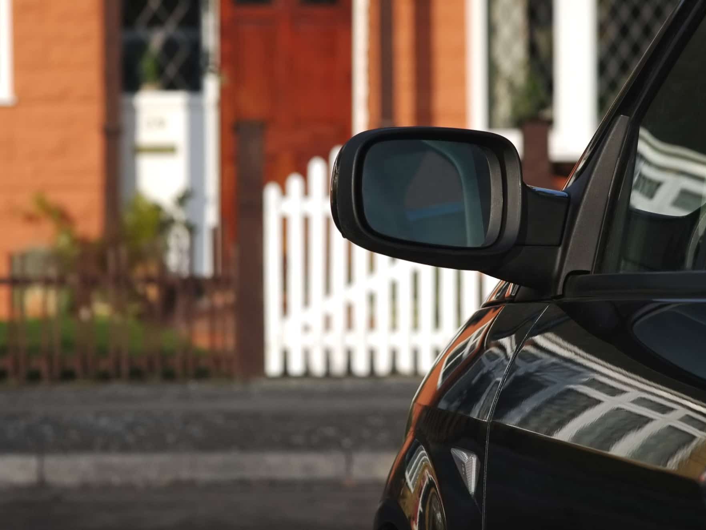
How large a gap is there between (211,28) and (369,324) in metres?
6.22

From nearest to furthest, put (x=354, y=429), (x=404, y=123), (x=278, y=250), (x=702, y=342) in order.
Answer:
(x=702, y=342) → (x=354, y=429) → (x=278, y=250) → (x=404, y=123)

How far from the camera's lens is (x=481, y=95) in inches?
874

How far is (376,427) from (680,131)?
423 inches

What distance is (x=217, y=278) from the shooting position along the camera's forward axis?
17.2m

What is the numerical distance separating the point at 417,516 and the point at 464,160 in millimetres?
729

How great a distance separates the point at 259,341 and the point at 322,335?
0.51m

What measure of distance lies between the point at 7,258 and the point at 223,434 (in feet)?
26.9

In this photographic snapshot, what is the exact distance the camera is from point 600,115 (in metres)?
23.0

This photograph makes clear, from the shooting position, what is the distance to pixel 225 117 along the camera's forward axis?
78.2 ft

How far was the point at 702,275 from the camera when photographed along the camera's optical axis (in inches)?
109

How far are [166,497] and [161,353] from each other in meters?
5.90

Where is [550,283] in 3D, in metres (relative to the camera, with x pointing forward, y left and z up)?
(3.36, -0.28, -0.03)

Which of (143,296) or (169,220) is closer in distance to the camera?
(143,296)

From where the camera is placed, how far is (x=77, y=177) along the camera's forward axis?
2223 cm

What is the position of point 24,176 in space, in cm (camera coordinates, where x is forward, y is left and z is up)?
(2234, 307, 82)

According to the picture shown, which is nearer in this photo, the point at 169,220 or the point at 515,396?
the point at 515,396

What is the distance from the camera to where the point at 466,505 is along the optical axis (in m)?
3.45

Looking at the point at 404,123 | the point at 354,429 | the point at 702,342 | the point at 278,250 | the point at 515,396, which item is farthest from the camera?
the point at 404,123

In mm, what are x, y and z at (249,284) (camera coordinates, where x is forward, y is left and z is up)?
(17269, 749, -139)

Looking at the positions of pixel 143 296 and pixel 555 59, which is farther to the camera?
pixel 555 59

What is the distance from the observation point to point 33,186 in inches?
878

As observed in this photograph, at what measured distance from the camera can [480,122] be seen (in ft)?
72.6
